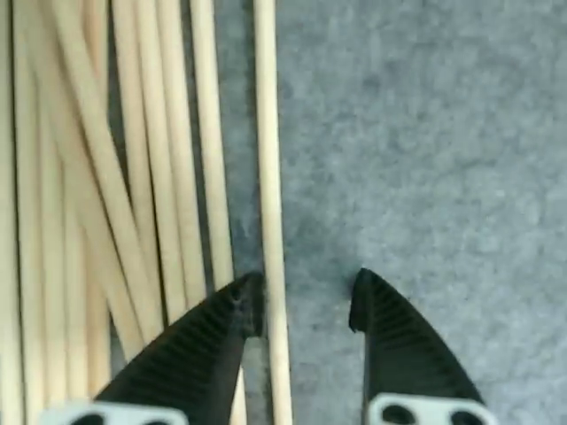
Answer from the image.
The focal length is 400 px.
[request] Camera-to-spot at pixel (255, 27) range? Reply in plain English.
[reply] 12.1 centimeters, roughly.
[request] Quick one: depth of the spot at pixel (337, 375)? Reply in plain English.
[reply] Close to 13.4 centimeters.
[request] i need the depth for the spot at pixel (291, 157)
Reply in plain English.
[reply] 12.7 centimeters.
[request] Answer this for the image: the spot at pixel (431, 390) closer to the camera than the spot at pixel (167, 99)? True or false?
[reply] True
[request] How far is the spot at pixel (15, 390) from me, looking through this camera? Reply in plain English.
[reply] Looks like 11.9 centimeters.
